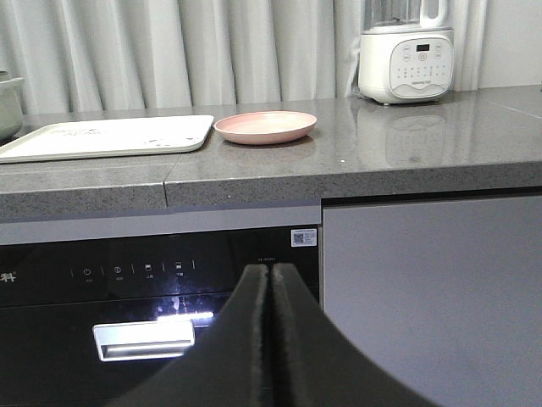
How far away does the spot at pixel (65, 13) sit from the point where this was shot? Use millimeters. 1098 millimeters.
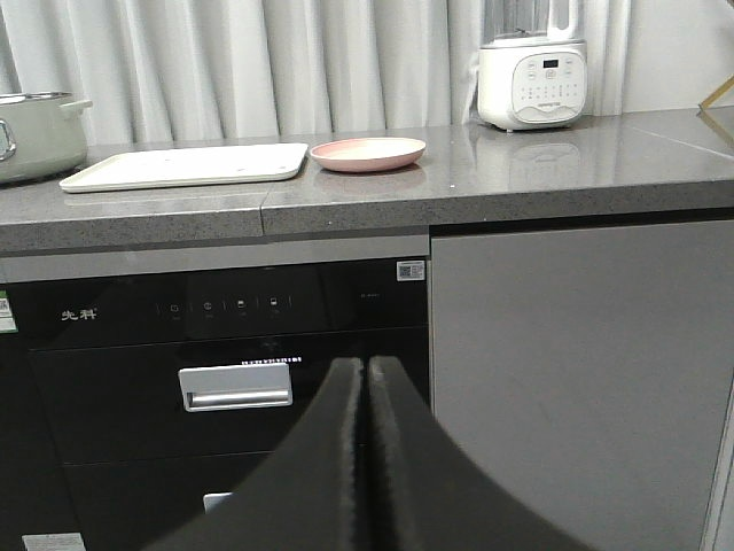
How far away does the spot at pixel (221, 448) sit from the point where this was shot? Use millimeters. 920 millimeters.
